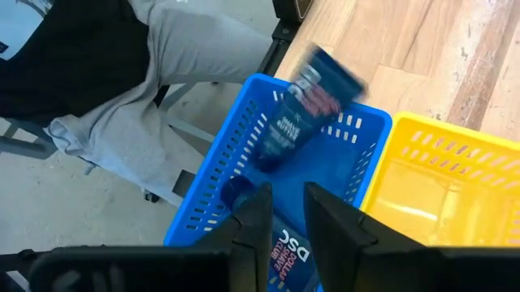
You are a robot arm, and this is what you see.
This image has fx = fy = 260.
distance, fingertips to the blue basket at pixel (335, 161)	134 mm
L/R of the yellow basket at pixel (443, 195) w.r.t. gripper	right
fingertip approach offset of the yellow basket at pixel (443, 195)	82 mm
